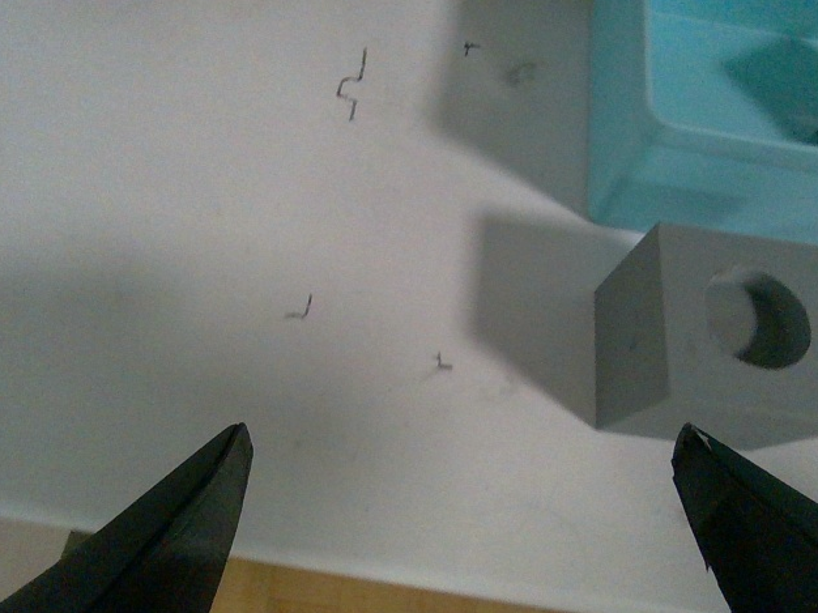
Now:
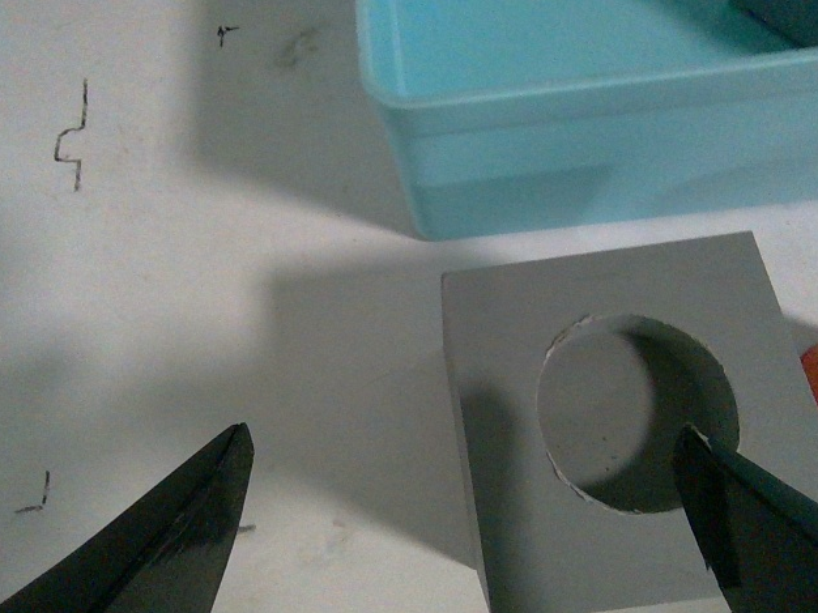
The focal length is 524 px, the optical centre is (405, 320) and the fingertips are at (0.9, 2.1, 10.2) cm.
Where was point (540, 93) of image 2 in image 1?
[737, 138]
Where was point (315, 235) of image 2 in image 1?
[518, 198]
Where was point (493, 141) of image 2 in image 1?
[694, 162]
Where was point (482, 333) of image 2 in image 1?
[676, 260]
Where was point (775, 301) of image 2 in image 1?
out of view
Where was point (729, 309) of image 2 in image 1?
[813, 283]
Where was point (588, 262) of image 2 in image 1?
[740, 239]
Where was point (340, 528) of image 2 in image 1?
[509, 383]
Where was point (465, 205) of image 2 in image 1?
[646, 200]
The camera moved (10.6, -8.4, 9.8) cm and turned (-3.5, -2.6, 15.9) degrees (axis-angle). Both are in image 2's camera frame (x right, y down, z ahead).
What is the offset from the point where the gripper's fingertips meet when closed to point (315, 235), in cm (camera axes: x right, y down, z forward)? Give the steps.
In image 1: (518, 198)
Lens distortion: small
Without the rotation = (518, 198) rotated by (3.5, 2.6, -15.9) degrees = (502, 132)
Shift in x = 502 − 315 = 187 px
Pixels from centre = 502 − 405 = 97 px
Depth = (focal length × move right − pixels from centre × move ahead) ÷ shift = (524 × 10.6 − 97 × 9.8) ÷ 187 = (5554.4 − 950.6) ÷ 187 = 4603.8 ÷ 187 = 24.6 cm
Right of the camera = (x − centre x) × depth ÷ focal length = (315 − 405) × 24.6 ÷ 524 = -4.2 cm
Down from the camera = (y − centre y) × depth ÷ focal length = (235 − 320) × 24.6 ÷ 524 = -4.0 cm
Offset = (right, down, depth) − fingertips = (-4.2, -4.0, 24.6) − (0.9, 2.1, 10.2) = (-5.1, -6.1, 14.4) cm
Is that point where the fingertips would close? no
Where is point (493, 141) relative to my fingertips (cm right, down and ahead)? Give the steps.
In image 1: (694, 162)
Lens distortion: small
Without the rotation = (694, 162) rotated by (3.5, 2.6, -15.9) degrees = (671, 41)
Shift in x = 671 − 493 = 178 px
Pixels from centre = 671 − 405 = 266 px
Depth = (focal length × move right − pixels from centre × move ahead) ÷ shift = (524 × 10.6 − 266 × 9.8) ÷ 178 = (5554.4 − 2606.8) ÷ 178 = 2947.6 ÷ 178 = 16.6 cm
Right of the camera = (x − centre x) × depth ÷ focal length = (493 − 405) × 16.6 ÷ 524 = 2.8 cm
Down from the camera = (y − centre y) × depth ÷ focal length = (141 − 320) × 16.6 ÷ 524 = -5.7 cm
Offset = (right, down, depth) − fingertips = (2.8, -5.7, 16.6) − (0.9, 2.1, 10.2) = (1.9, -7.8, 6.4) cm
Is that point where the fingertips would close? no
